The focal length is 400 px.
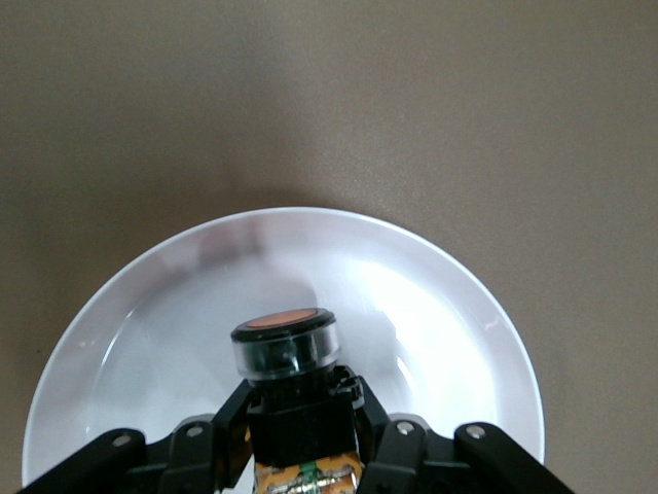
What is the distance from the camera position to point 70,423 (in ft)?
0.447

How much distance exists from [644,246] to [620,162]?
37 mm

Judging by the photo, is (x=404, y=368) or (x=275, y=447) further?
(x=404, y=368)

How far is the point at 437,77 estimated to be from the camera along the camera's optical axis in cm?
15.0

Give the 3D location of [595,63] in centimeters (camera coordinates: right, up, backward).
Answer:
(10.5, 7.3, -15.6)

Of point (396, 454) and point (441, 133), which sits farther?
point (441, 133)

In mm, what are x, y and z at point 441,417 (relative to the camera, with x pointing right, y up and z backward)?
(43, -65, -154)

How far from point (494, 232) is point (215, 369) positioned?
11.9 cm

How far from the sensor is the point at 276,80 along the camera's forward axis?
5.69 inches

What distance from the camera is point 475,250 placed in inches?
6.21

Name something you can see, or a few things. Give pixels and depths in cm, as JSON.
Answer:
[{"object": "switch", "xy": [285, 347], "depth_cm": 12.2}]

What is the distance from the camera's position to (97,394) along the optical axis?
13.9 centimetres

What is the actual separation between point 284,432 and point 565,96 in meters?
0.162

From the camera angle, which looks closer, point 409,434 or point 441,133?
point 409,434

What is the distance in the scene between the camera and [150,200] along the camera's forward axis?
5.65 inches

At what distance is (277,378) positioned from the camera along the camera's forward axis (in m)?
0.123

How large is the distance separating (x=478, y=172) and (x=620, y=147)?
6.1 cm

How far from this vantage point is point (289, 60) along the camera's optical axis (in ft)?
0.474
